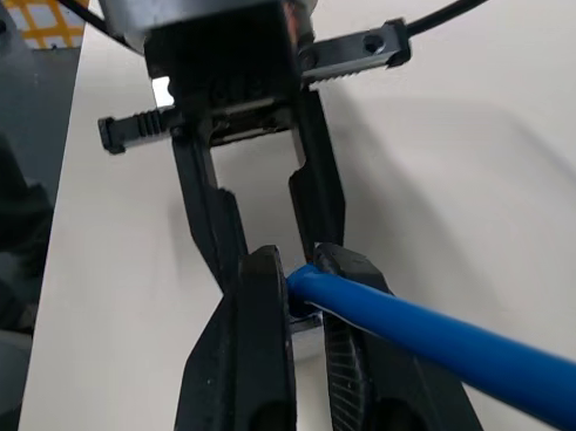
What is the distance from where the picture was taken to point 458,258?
0.623 feet

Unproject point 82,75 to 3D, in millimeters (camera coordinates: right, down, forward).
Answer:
(-134, -92, 293)

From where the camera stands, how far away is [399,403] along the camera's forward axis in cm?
6.1

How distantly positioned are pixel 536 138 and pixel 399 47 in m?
0.126

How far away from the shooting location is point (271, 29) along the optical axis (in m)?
0.129

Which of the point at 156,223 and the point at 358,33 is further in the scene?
the point at 156,223

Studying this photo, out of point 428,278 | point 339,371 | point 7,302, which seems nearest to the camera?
point 339,371

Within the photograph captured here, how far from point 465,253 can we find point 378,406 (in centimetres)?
14.2

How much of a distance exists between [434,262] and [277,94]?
0.098 meters

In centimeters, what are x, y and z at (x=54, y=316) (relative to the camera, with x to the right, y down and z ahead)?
(-9.6, 4.2, 18.3)

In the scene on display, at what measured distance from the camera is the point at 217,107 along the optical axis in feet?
0.436

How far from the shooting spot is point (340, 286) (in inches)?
2.85

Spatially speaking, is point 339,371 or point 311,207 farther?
point 311,207

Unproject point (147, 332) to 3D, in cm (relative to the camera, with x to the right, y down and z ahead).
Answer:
(-5.6, 4.6, 17.9)

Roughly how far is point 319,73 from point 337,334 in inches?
3.43

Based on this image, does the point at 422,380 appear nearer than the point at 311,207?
Yes

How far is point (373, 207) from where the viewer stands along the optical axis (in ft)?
0.678

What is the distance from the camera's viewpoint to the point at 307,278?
0.269ft

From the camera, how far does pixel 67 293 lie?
7.51 inches

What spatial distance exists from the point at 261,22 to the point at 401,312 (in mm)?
97

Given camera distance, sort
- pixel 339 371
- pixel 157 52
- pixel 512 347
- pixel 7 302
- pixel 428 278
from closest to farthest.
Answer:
pixel 512 347
pixel 339 371
pixel 157 52
pixel 428 278
pixel 7 302

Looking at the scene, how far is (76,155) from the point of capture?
9.67 inches

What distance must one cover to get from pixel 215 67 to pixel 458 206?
12.7 centimetres
